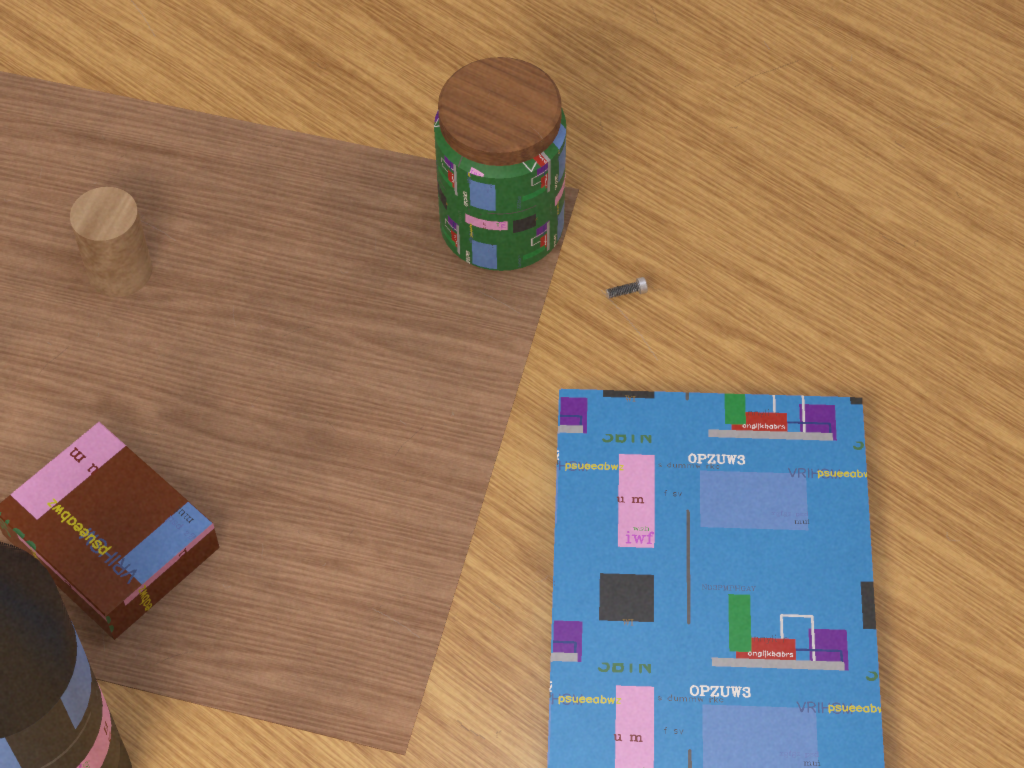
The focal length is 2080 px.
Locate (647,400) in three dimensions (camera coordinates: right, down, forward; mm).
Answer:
(72, 9, 1109)

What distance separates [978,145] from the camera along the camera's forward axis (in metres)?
1.220

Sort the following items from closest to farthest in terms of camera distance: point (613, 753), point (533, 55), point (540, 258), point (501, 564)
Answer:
point (613, 753) < point (501, 564) < point (540, 258) < point (533, 55)

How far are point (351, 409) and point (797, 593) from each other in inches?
10.24

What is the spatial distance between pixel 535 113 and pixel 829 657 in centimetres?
31.9

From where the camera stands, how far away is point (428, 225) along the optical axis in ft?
3.905

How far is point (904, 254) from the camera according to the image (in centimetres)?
117.8

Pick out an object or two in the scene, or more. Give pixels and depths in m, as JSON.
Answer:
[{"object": "bolt", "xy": [628, 288], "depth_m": 1.159}, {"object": "jar", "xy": [500, 163], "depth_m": 1.088}]

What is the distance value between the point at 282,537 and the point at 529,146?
24.1 centimetres

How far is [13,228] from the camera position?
119.1cm

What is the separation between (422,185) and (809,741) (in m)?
0.402

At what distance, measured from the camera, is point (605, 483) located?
3.551 feet

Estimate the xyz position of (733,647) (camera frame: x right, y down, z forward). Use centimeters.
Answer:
(11.0, 13.1, 103.2)

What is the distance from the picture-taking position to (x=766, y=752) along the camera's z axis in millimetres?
1002

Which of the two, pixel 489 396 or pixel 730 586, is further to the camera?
pixel 489 396

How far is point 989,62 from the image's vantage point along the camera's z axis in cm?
125.3

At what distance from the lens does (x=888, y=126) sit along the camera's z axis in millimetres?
1228

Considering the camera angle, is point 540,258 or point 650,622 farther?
point 540,258
